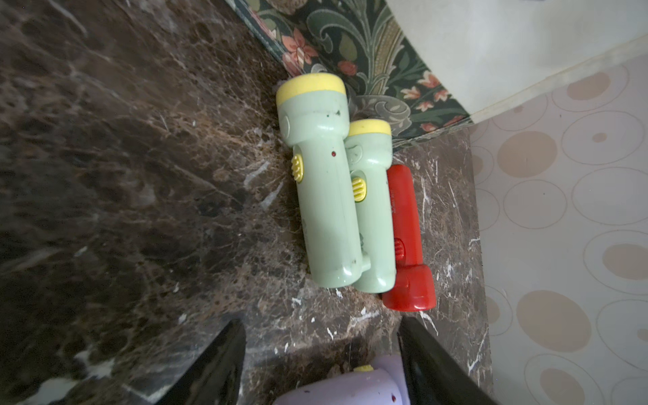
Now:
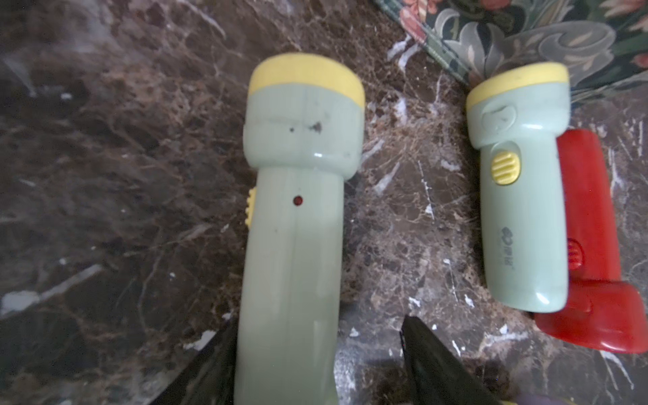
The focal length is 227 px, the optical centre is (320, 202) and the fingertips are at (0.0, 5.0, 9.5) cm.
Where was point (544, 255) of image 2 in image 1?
[381, 251]
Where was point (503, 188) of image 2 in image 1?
[356, 204]
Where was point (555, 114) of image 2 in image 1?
[384, 155]
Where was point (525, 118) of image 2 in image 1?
[368, 155]
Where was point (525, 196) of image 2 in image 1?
[370, 210]
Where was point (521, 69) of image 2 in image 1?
[364, 121]
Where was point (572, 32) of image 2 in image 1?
[390, 103]
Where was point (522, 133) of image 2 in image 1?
[367, 165]
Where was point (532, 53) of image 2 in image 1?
[372, 110]
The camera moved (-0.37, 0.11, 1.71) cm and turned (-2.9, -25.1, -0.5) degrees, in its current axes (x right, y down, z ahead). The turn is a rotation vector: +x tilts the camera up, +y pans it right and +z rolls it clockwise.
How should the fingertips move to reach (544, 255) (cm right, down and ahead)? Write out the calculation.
Same point in image 1: (381, 251)
Lens distortion: small
Corrected for the turn = (381, 251) rotated by (2.9, 25.1, 0.5) degrees = (509, 251)
Shift in x = 509 - 544 = -35 px
Pixels from centre = 509 - 320 = 189 px
Depth = (focal length * move right - pixels from centre * move ahead) / shift = (227 * (-0.37) - 189 * 1.71) / (-35) = (-83.99 - 323.19) / (-35) = -407.18 / (-35) = 11.6 cm
Right of the camera = (x - centre x) * depth / focal length = (544 - 320) * 11.6 / 227 = 11.4 cm
Down from the camera = (y - centre y) * depth / focal length = (255 - 202) * 11.6 / 227 = 2.7 cm
From the fingertips = (right, down, depth) - fingertips = (11.4, 2.7, 11.6) - (0.0, 5.0, 9.5) = (11.4, -2.3, 2.1) cm
Between the fingers? no
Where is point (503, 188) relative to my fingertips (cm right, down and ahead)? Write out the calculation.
Same point in image 1: (356, 204)
Lens distortion: small
Corrected for the turn = (356, 204) rotated by (2.9, 25.1, 0.5) degrees = (474, 192)
Shift in x = 474 - 503 = -29 px
Pixels from centre = 474 - 320 = 154 px
Depth = (focal length * move right - pixels from centre * move ahead) / shift = (227 * (-0.37) - 154 * 1.71) / (-29) = (-83.99 - 263.34) / (-29) = -347.33 / (-29) = 12.0 cm
Right of the camera = (x - centre x) * depth / focal length = (503 - 320) * 12.0 / 227 = 9.7 cm
Down from the camera = (y - centre y) * depth / focal length = (188 - 202) * 12.0 / 227 = -0.7 cm
From the fingertips = (right, down, depth) - fingertips = (9.7, -0.7, 12.0) - (0.0, 5.0, 9.5) = (9.7, -5.7, 2.5) cm
Between the fingers? no
